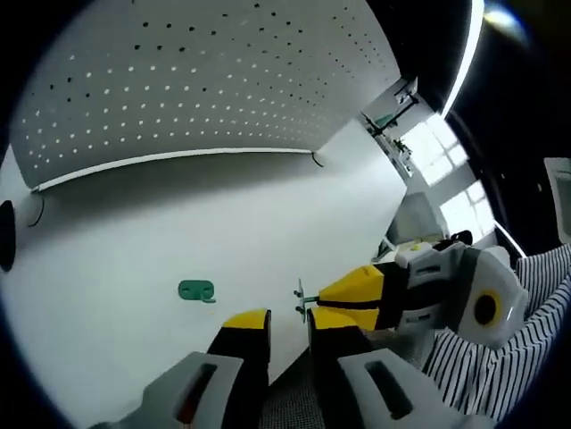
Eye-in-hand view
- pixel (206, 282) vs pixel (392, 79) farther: pixel (392, 79)
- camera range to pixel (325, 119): 40.5 cm
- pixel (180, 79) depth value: 14.6 cm
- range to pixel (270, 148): 42.6 cm
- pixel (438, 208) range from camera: 386.1 cm
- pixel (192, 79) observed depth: 15.7 cm
